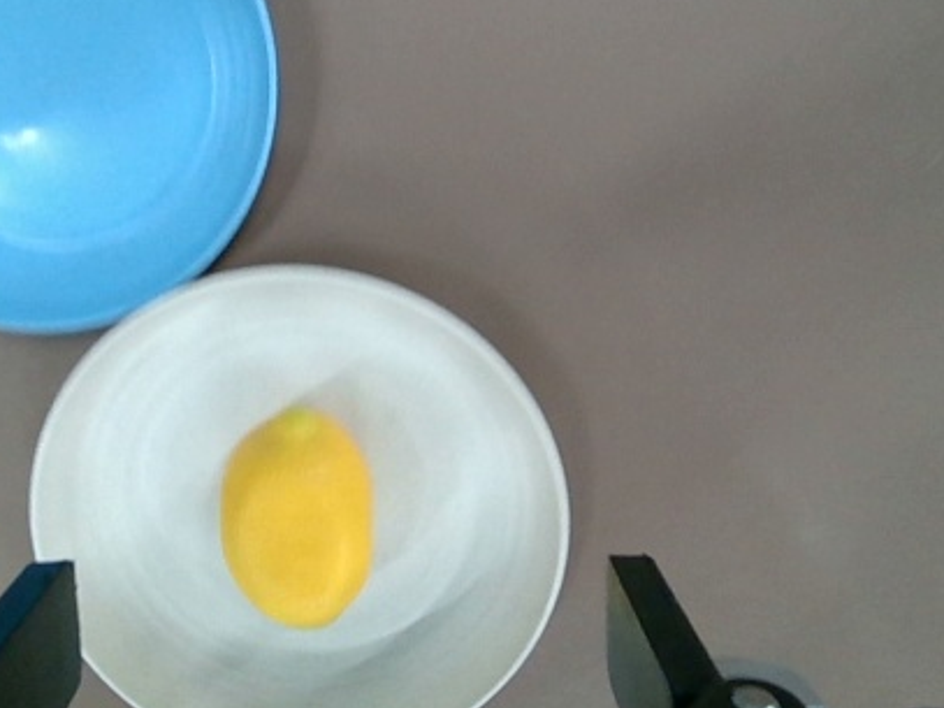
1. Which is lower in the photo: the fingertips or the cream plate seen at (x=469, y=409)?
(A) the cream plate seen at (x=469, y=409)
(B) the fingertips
B
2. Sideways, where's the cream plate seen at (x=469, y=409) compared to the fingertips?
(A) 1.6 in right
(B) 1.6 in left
A
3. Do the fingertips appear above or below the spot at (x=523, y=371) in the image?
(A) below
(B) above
A
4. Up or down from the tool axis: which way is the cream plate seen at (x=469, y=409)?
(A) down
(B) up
A
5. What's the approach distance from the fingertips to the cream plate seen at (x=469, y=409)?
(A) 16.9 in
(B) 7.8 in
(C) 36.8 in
B
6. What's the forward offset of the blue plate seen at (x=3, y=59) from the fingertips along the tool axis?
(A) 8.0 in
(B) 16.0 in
A
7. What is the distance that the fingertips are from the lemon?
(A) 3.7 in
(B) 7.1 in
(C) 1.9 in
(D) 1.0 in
B
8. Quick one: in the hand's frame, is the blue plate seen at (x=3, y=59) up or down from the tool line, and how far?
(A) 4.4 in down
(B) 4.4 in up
B
